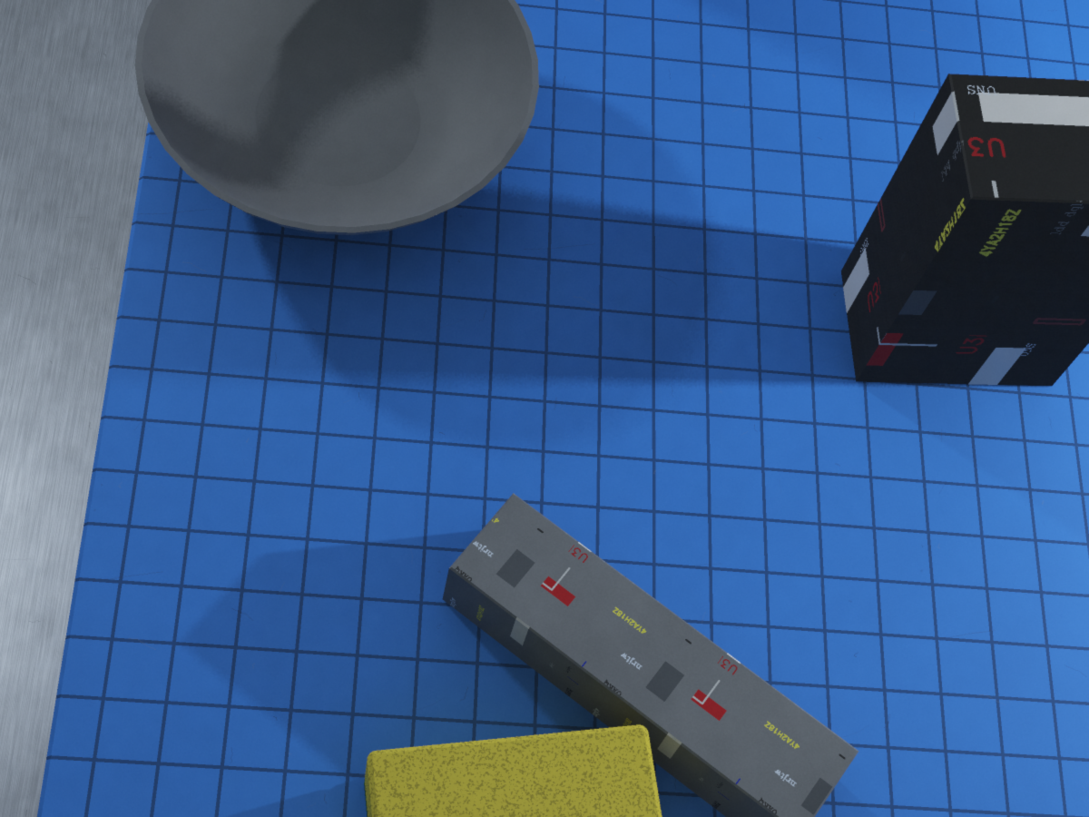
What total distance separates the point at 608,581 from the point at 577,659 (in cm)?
3.6

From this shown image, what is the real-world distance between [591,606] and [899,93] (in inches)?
13.65

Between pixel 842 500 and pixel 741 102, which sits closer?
pixel 842 500

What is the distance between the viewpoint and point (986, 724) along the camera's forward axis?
73.2cm

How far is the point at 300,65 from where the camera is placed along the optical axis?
2.737 ft

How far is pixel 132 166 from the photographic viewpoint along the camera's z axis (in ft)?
5.711

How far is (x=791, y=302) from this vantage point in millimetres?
814

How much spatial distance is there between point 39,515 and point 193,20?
2.814 feet

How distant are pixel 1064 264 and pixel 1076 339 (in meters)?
0.070

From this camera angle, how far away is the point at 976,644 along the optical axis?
74.8 cm

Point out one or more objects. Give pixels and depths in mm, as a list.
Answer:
- bowl (338,103): 827 mm

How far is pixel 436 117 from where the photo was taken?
0.830 m

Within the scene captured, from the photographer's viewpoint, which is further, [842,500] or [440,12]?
[440,12]

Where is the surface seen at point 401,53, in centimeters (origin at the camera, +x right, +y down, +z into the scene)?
(-7.0, -17.5, 84.4)

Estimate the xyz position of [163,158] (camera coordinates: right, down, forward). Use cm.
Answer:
(-17.9, -11.8, 80.6)

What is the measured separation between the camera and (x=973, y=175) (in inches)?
26.20

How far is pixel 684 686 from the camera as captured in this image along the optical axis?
2.238ft

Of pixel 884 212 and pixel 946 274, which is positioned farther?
pixel 884 212
